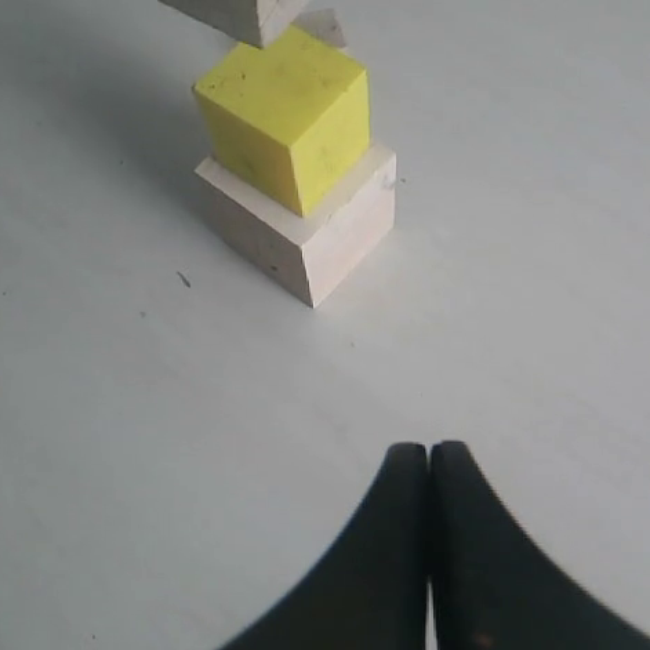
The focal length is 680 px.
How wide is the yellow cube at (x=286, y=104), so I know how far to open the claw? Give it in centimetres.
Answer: 8.0 cm
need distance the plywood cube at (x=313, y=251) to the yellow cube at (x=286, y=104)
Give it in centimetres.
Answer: 8.4 cm
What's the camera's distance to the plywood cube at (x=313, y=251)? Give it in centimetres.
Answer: 37.3 cm
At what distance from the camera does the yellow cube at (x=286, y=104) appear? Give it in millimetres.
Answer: 319 mm
